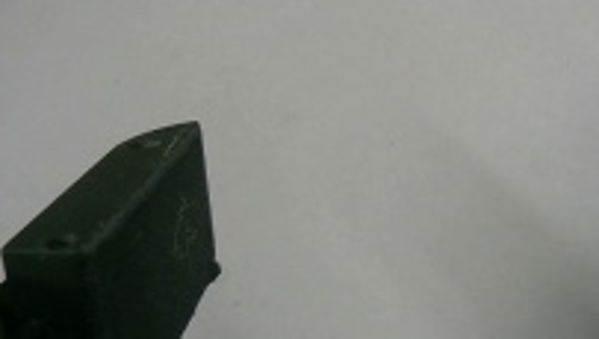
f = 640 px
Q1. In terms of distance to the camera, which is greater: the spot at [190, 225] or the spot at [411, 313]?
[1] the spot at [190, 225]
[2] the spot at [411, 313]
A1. 2

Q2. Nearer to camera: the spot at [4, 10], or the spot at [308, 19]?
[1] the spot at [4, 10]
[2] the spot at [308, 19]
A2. 2

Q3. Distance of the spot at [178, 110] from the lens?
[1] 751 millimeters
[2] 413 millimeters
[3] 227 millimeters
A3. 3

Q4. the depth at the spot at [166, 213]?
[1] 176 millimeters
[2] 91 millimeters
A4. 2

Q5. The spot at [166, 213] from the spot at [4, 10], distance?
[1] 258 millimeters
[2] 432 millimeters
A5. 1

